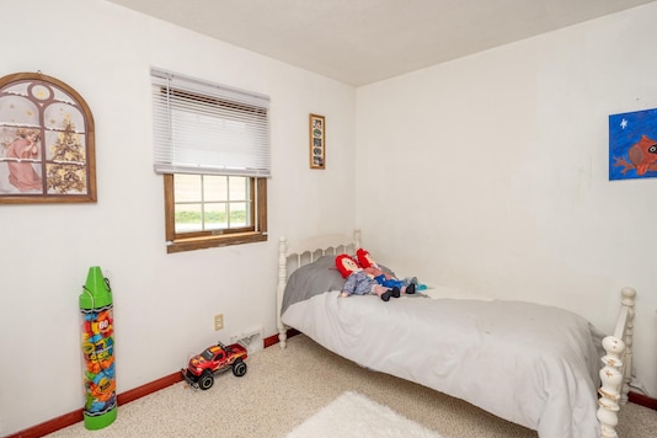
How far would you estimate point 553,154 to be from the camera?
2.61m

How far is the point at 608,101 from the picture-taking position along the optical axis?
7.82 ft

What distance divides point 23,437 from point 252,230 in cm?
193

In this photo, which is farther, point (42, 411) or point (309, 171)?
point (309, 171)

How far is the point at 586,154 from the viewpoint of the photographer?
8.14 feet

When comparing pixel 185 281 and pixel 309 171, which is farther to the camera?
pixel 309 171

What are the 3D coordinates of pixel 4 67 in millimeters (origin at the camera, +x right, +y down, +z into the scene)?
(-1746, -817, 1647)

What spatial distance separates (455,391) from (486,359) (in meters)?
0.27

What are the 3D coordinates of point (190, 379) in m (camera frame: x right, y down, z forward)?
(-1.01, 1.16, 2.34)

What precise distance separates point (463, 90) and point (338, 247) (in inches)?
77.2

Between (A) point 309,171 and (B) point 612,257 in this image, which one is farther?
(A) point 309,171

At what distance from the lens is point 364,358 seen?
7.61 feet

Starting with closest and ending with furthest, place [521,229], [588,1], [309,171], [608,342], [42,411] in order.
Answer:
[608,342], [42,411], [588,1], [521,229], [309,171]

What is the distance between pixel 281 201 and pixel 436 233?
60.0 inches

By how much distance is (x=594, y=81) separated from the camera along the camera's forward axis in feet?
7.93

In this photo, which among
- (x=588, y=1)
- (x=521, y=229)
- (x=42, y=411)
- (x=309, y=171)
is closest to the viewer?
(x=42, y=411)

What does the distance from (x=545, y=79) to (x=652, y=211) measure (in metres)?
1.15

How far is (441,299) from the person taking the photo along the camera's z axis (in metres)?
2.51

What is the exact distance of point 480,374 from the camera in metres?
1.86

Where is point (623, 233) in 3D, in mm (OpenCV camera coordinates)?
(1997, 95, 2374)

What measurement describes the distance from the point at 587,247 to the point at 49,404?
3690mm

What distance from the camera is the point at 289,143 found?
3.09 meters

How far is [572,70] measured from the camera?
2486mm
